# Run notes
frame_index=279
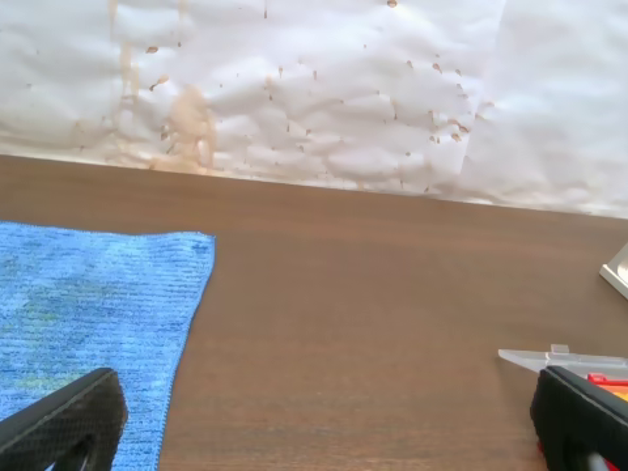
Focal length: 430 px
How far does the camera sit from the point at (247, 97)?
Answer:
Around 56.6 centimetres.
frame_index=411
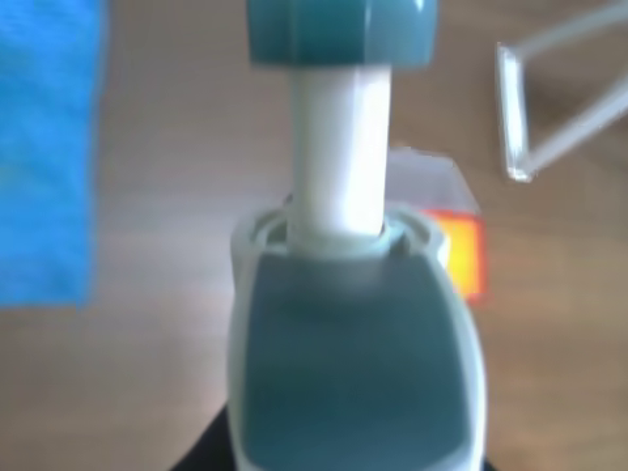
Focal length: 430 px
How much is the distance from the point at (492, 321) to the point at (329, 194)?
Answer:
They're about 48.6 centimetres apart.
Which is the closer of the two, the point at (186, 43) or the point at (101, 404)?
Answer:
The point at (101, 404) sits closer.
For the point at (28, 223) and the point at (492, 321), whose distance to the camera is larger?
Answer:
That would be the point at (492, 321).
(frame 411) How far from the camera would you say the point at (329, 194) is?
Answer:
About 7.7 centimetres from the camera.
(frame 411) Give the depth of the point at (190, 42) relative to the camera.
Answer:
The point at (190, 42) sits about 42.6 centimetres away.
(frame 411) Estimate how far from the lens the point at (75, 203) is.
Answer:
37.5 centimetres, roughly.
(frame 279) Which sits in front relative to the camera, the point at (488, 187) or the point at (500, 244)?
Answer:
Closer: the point at (500, 244)
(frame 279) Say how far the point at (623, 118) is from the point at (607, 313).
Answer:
Just about 33.2 centimetres.
